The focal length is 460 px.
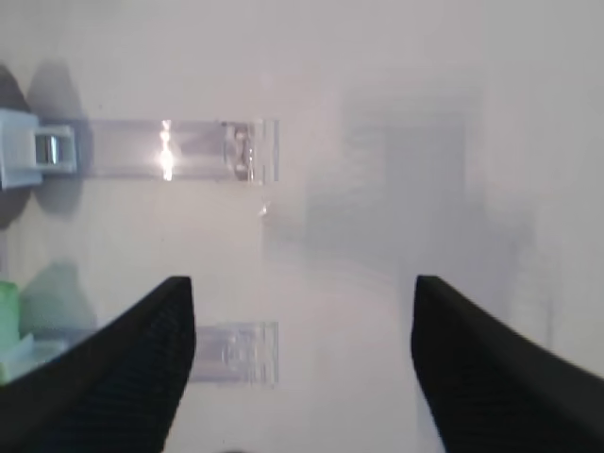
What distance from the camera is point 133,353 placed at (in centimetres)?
8.3

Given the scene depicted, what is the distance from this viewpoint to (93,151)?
0.277 meters

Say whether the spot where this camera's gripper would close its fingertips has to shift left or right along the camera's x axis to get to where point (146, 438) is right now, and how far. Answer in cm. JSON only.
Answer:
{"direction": "left", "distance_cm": 3.0}

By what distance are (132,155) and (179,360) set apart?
0.198 meters

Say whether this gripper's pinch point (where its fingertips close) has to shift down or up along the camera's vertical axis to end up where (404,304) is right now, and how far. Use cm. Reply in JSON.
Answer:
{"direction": "down", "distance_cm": 3.5}

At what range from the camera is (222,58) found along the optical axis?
27.5 centimetres

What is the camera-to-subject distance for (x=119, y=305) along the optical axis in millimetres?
288

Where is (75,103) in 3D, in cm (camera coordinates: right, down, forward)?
(-13.5, -6.4, 27.3)

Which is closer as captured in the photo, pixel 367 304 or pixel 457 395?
pixel 457 395

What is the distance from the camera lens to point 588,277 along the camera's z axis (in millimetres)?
304

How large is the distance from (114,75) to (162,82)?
0.028m

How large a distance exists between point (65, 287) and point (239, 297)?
0.348 ft

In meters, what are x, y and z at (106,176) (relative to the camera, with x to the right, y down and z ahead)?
(-0.120, -0.022, 0.279)

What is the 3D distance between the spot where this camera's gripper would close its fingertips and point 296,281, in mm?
172

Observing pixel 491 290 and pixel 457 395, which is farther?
pixel 491 290

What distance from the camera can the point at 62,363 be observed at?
3.04 inches

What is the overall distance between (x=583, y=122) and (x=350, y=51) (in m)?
0.154

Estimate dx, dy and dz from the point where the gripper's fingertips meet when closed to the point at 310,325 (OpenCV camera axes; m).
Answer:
(0.004, 0.048, 0.174)

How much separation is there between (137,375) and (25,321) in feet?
0.819

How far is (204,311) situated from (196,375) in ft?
0.137

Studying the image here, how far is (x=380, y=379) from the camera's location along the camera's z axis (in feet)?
0.996

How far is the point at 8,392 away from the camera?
68 millimetres

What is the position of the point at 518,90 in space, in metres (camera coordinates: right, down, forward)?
(0.132, -0.076, 0.287)

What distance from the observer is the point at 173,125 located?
0.911ft
